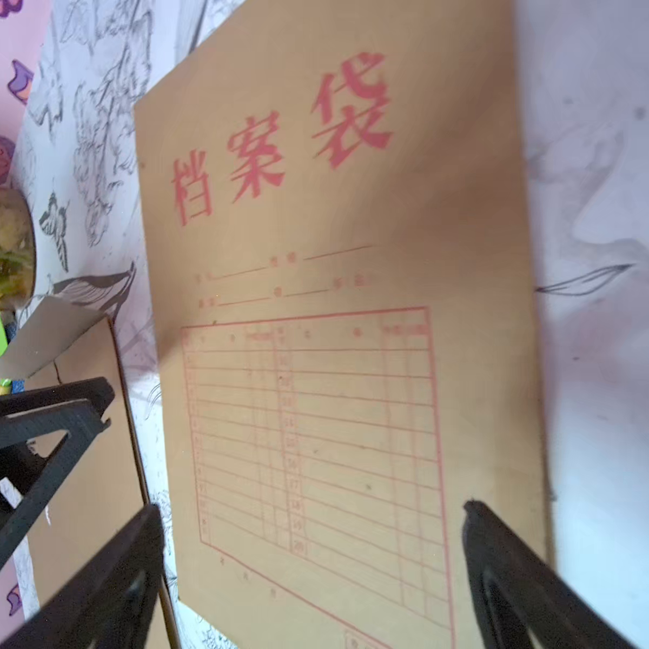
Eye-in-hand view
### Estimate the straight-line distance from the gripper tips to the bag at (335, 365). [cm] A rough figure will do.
8

